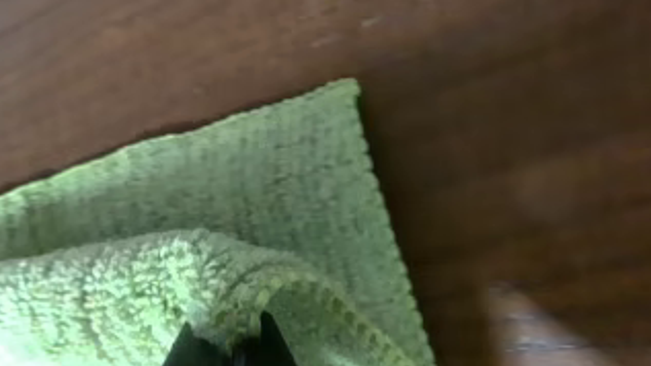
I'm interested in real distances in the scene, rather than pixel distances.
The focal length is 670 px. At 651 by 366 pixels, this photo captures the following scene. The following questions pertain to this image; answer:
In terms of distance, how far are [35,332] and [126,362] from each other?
2.8 cm

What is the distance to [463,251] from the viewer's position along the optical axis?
0.120 meters

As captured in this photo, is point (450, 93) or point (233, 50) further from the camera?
point (233, 50)

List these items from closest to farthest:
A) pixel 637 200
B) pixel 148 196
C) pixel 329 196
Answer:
pixel 637 200
pixel 329 196
pixel 148 196

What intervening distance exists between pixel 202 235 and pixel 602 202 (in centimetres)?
6.6

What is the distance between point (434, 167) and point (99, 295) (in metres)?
0.072

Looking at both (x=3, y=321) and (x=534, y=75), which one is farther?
(x=3, y=321)

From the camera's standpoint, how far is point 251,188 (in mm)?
137

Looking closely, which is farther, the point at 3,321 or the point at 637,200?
the point at 3,321

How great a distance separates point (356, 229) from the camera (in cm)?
12.6

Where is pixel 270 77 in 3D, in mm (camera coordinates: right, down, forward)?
(-12, -22, 137)

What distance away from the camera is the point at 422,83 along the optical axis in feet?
0.399

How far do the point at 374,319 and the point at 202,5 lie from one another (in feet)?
0.248

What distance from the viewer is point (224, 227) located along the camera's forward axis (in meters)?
0.141

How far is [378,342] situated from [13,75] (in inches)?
4.98

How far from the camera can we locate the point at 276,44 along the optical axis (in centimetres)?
13.5

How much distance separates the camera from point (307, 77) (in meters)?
0.132

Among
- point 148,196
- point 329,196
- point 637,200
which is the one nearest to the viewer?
point 637,200

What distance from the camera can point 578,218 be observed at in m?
0.111

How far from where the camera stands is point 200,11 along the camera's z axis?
0.144 metres

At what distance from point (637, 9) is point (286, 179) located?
66 millimetres

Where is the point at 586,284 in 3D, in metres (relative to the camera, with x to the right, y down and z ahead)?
(0.039, 0.015, 0.112)

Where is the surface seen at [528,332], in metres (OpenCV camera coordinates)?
(0.032, 0.023, 0.116)
